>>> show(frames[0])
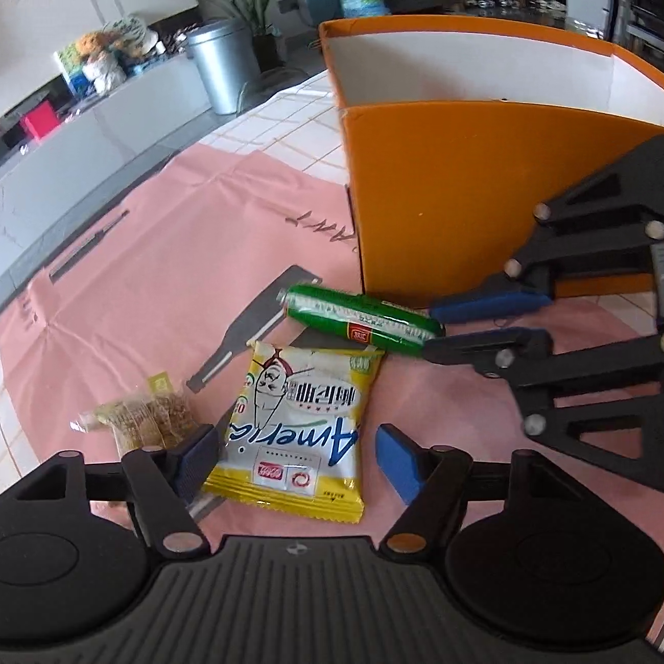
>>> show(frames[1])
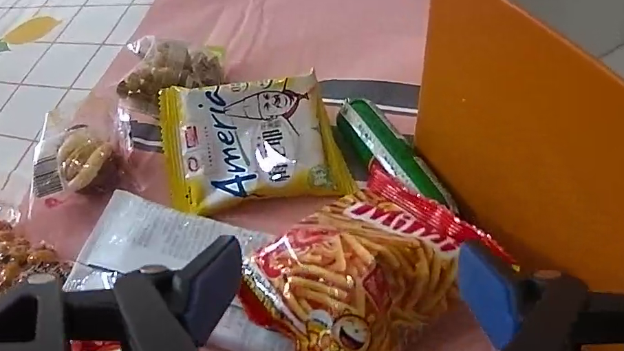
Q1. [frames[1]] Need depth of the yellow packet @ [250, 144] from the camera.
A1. 24.4 cm.

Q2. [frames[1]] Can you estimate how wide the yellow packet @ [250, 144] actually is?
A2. 5.9 cm.

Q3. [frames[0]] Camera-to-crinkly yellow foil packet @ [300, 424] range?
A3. 15.0 cm.

